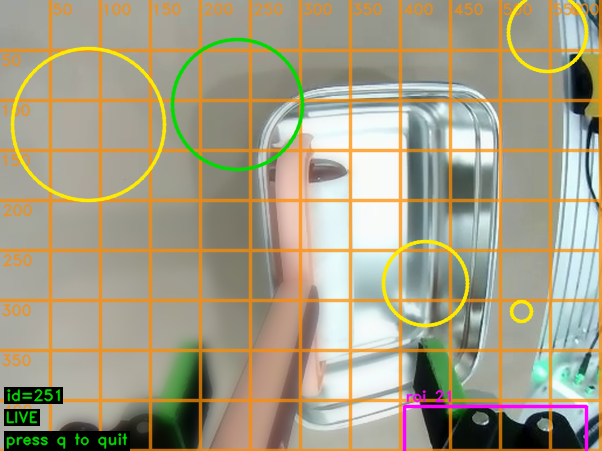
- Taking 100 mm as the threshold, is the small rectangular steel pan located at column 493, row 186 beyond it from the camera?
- Yes
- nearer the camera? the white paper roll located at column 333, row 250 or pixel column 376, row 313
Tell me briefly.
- Going with the white paper roll located at column 333, row 250.
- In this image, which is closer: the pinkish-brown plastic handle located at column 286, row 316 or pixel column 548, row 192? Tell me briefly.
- Pretty sure it's the pinkish-brown plastic handle located at column 286, row 316.
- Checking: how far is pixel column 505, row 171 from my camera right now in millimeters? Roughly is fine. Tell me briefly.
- It's 278 mm away.
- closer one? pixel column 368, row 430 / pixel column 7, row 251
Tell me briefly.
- Pixel column 7, row 251 is nearer the lens.
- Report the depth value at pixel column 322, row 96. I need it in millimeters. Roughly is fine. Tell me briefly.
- I'd estimate 179 mm.
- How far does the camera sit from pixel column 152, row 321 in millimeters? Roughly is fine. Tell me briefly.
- 241 mm.
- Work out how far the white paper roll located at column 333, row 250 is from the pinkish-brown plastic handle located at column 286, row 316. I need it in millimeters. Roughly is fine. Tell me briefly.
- roughly 54 mm
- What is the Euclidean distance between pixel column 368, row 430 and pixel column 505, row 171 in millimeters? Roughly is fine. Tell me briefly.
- Estimated: 226 mm.
